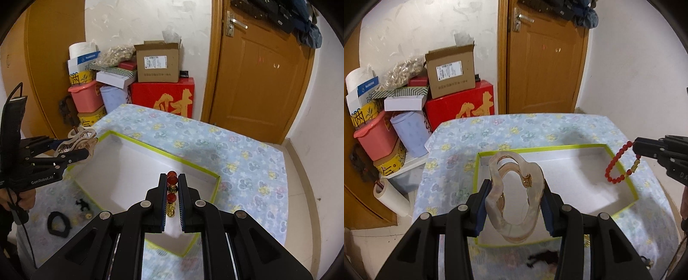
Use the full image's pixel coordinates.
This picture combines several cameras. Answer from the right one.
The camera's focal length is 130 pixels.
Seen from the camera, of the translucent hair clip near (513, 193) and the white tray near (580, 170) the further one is the white tray.
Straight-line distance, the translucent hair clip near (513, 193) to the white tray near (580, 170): 0.139m.
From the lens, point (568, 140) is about 0.304m away.
